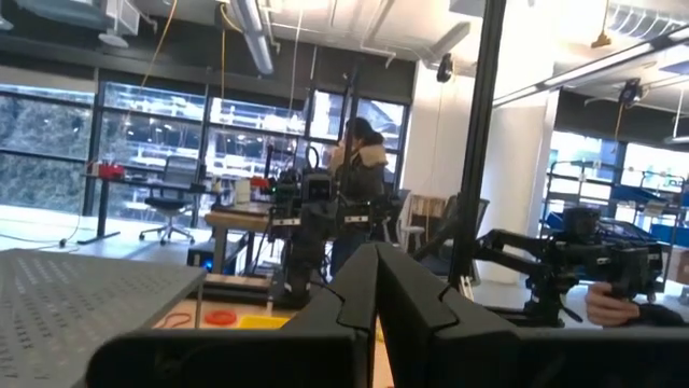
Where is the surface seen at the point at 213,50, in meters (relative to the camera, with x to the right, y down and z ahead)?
(-1.637, -1.812, 4.265)

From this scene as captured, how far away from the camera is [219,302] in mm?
735

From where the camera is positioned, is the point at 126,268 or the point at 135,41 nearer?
the point at 126,268

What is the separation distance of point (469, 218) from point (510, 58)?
12.288 ft

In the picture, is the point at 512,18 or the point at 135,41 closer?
the point at 512,18

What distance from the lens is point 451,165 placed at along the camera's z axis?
4.372 meters

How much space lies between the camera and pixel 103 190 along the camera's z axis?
416.2 centimetres

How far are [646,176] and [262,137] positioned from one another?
489.7cm

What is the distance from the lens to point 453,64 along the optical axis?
4251 mm

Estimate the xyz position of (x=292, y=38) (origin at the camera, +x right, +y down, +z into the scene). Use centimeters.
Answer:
(-68.9, -201.2, 439.4)

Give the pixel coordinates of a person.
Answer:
[361,171]

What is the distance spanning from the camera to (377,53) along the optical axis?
447.1cm

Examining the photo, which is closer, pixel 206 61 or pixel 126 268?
pixel 126 268

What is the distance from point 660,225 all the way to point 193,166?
5.848 meters

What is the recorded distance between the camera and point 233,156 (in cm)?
433.4

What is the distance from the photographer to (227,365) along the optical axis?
0.116 ft

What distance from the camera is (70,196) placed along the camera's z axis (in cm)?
424.1

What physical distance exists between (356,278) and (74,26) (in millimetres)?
5588
